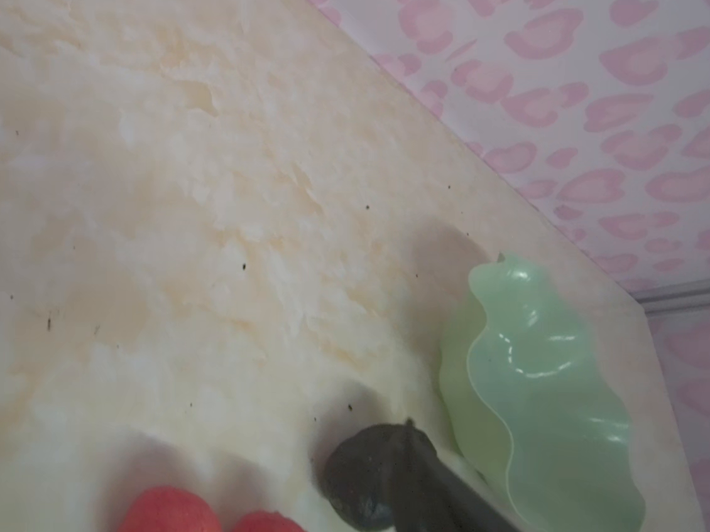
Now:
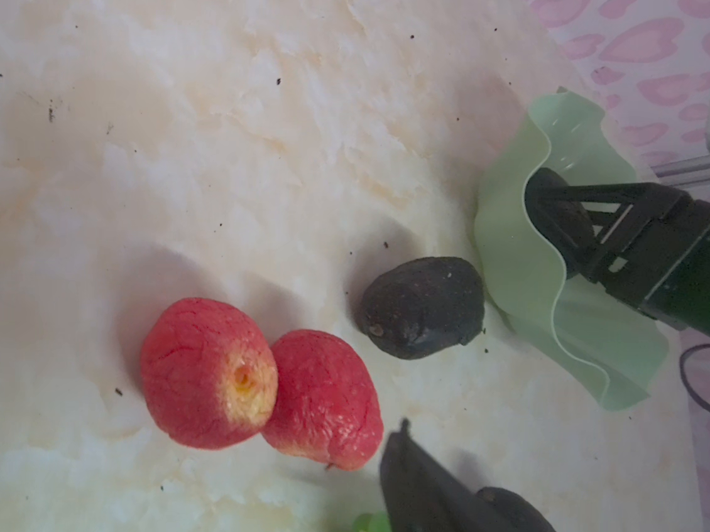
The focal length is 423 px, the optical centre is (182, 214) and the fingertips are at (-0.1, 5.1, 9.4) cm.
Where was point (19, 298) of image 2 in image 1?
[13, 492]
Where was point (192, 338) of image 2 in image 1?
out of view
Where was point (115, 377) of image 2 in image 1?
out of view
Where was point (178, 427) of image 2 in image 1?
out of view
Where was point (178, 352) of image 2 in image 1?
out of view
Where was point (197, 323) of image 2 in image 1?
[159, 519]
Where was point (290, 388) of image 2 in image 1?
out of view
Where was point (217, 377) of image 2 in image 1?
out of view
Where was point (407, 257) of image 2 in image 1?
[370, 419]
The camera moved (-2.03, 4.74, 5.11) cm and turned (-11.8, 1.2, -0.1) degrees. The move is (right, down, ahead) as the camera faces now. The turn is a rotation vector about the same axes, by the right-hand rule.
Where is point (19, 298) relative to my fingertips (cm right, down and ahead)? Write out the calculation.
Match in image 1: (13, 492)
Lens distortion: small, but non-square pixels can throw off triangulation
Depth: about 16.3 cm
Right of the camera: about -6.3 cm
Down from the camera: about 3.0 cm
From the fingertips = (right, down, depth) - fingertips = (-6.3, 3.0, 16.3) - (-0.1, 5.1, 9.4) = (-6.2, -2.1, 6.9) cm
Between the fingers? no
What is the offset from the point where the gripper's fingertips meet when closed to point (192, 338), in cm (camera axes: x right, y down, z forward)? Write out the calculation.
Match in image 1: out of view, so can't triangulate
Depth: about 15.4 cm
Right of the camera: about 0.4 cm
Down from the camera: about 4.2 cm
From the fingertips = (right, down, depth) - fingertips = (0.4, 4.2, 15.4) - (-0.1, 5.1, 9.4) = (0.5, -0.9, 6.0) cm
Between the fingers? no
